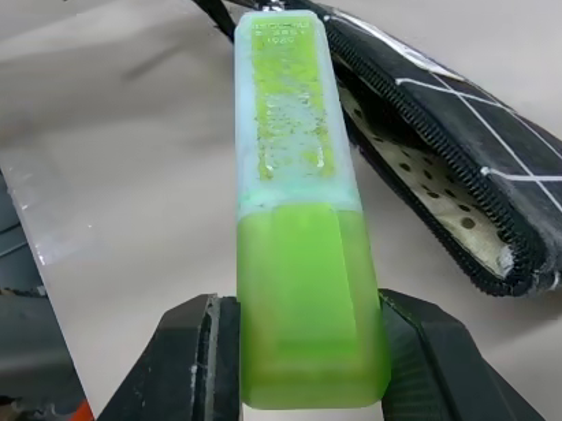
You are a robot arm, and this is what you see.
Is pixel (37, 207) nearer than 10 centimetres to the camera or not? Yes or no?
no
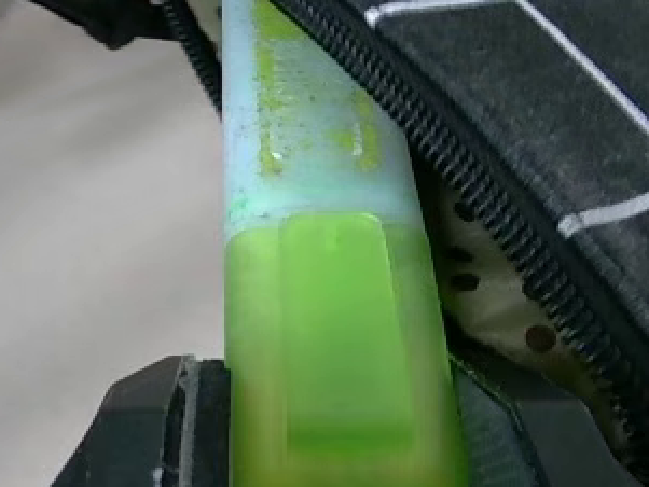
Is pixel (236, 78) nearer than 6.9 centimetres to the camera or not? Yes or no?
no
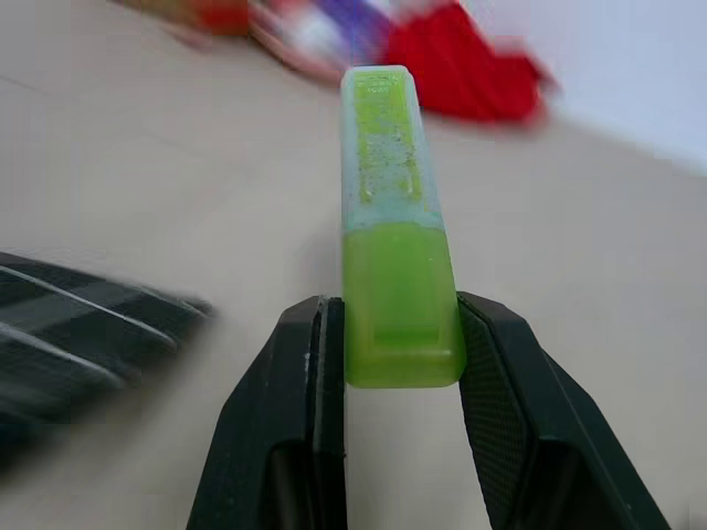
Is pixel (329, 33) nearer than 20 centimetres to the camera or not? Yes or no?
no
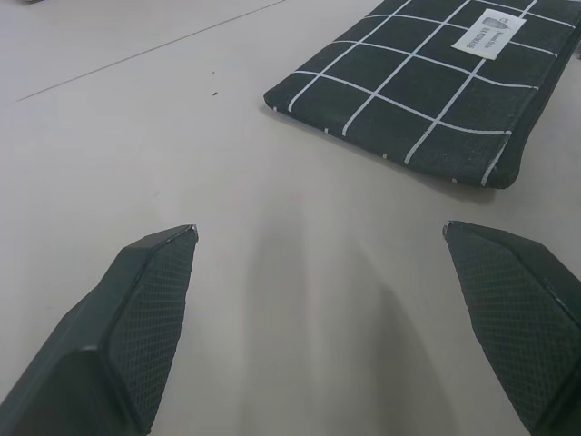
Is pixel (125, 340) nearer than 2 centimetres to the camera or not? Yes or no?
no
